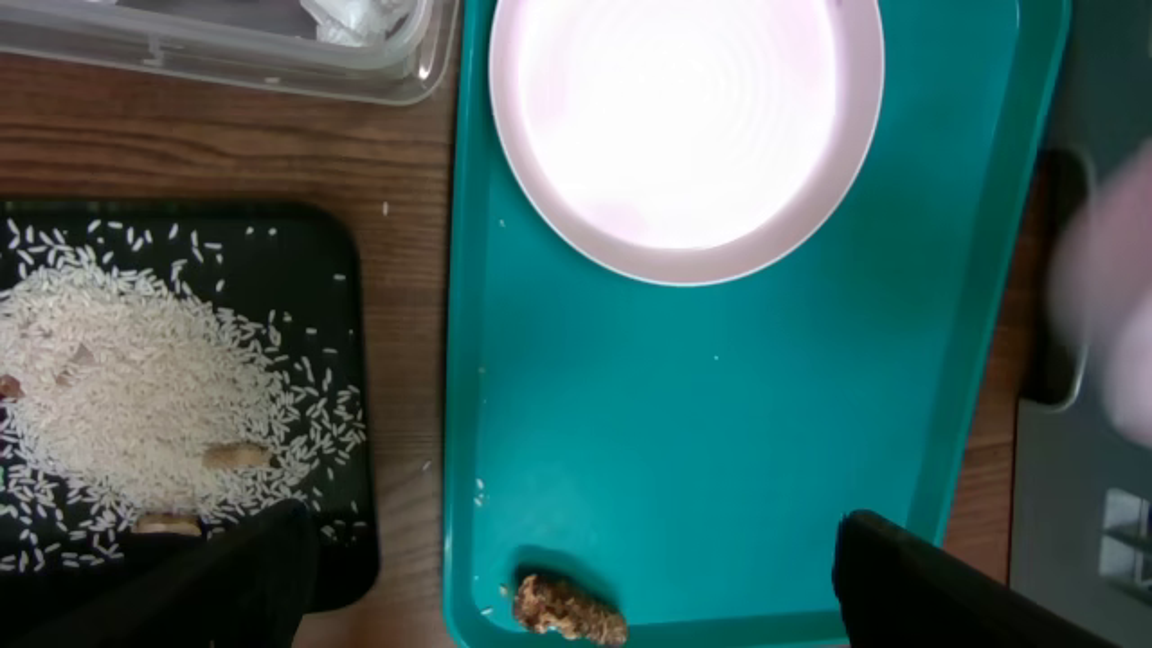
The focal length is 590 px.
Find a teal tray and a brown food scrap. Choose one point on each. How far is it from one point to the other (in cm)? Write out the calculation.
Teal tray: at (681, 420), depth ≈ 32.0 cm
Brown food scrap: at (238, 456), depth ≈ 27.7 cm
Difference across the image ≈ 21.9 cm
Depth difference = 32.0 - 27.7 = 4.3 cm
Total distance = √(difference across the image² + depth difference²) = √(21.9² + 4.3²) = 22.3 cm
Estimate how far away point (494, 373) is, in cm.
29.4
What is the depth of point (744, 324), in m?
0.314
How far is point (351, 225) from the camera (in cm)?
26.8
